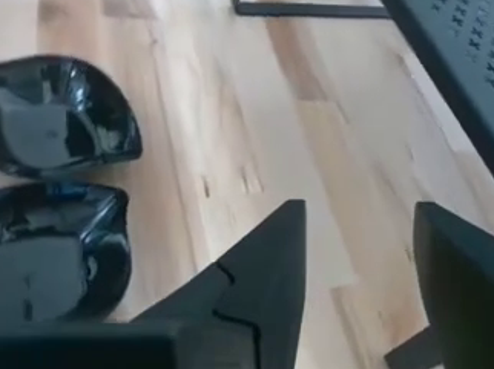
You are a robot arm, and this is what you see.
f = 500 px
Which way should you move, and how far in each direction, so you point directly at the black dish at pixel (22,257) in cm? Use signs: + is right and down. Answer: [-14.5, 7.7]
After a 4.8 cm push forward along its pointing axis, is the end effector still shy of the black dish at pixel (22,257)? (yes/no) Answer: yes
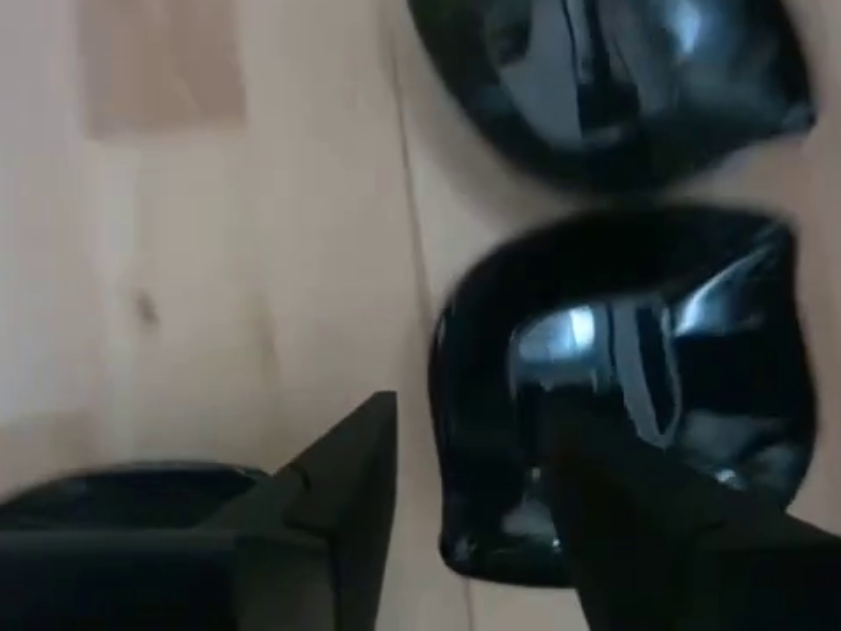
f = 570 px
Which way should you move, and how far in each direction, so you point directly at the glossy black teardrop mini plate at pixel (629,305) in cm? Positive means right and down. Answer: [3.9, -1.2]
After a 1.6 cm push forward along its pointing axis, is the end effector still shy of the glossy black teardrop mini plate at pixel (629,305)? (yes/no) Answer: yes
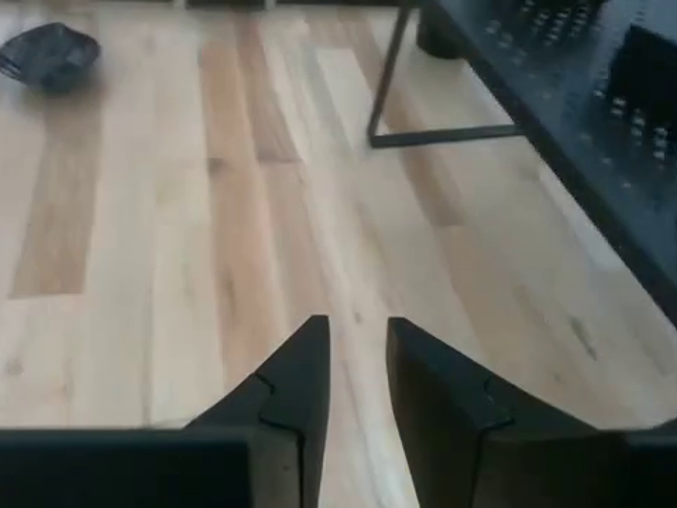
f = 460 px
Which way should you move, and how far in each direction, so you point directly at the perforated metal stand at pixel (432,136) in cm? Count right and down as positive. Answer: [10.4, -0.7]
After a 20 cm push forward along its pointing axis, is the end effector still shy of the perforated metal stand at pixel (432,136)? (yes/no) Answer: yes
